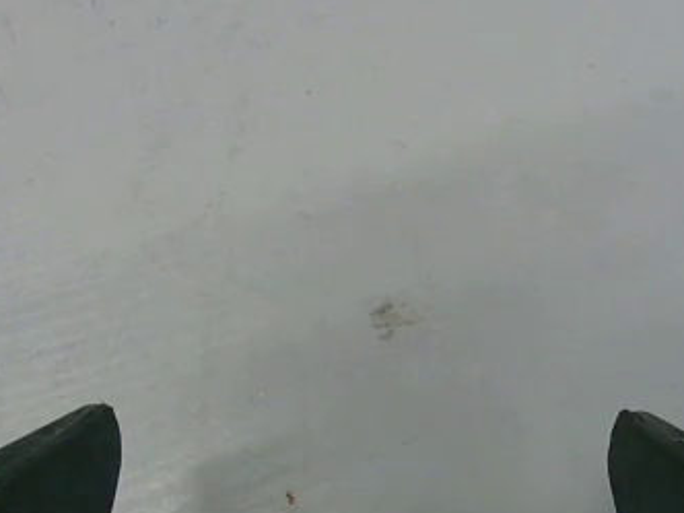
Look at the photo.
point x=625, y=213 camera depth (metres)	0.214
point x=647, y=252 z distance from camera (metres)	0.210
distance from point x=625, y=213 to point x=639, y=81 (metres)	0.042
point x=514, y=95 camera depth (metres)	0.230
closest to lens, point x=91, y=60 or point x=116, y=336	point x=116, y=336
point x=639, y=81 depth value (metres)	0.231
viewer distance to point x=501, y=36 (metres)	0.238
